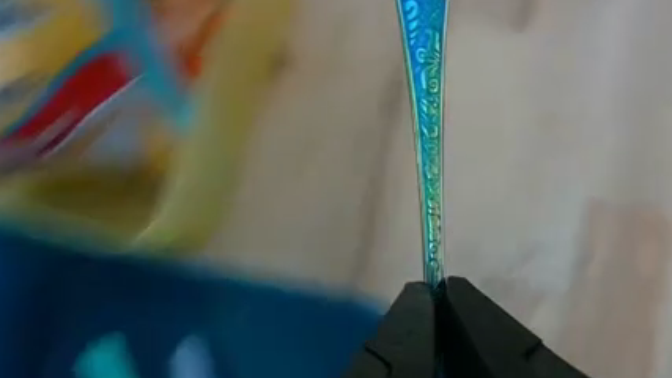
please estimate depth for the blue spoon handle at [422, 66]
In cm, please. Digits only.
11.6
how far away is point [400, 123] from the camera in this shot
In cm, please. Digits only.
26.4
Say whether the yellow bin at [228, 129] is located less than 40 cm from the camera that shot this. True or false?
True.
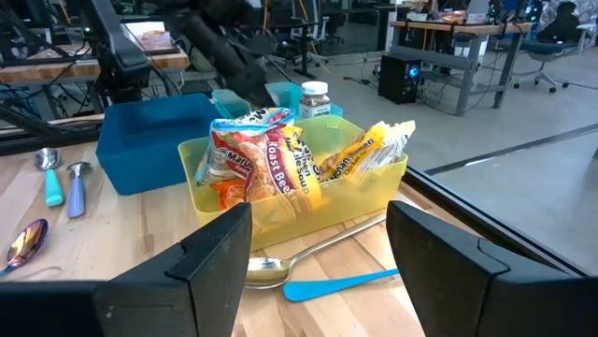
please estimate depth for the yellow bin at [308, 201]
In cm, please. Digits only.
32.0
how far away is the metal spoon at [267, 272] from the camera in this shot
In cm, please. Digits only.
28.1
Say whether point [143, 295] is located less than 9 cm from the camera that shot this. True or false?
True.
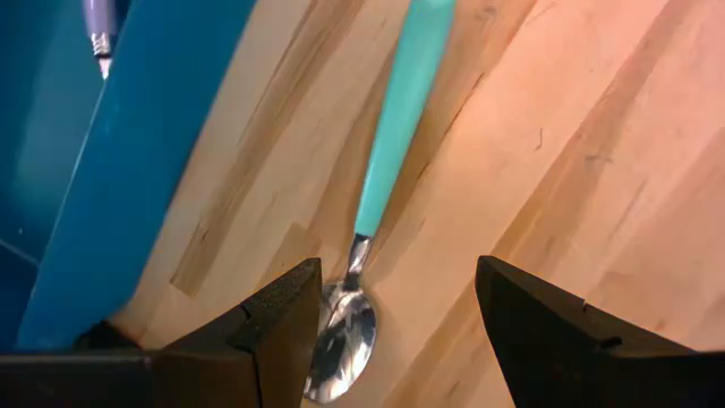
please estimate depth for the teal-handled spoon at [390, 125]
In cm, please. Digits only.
15.6
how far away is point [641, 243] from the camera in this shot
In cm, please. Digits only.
15.8
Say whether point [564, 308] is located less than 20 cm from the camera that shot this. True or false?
True.
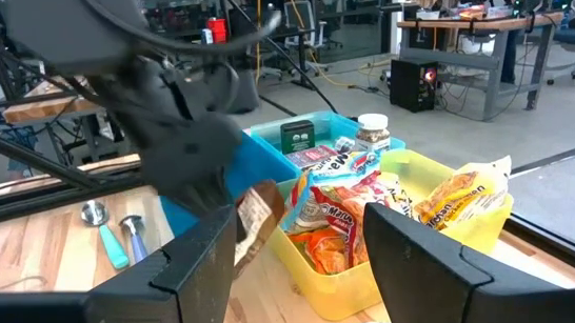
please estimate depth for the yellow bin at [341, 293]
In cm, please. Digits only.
31.5
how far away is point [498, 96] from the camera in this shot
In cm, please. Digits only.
333.6
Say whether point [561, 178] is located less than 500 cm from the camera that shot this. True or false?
True.
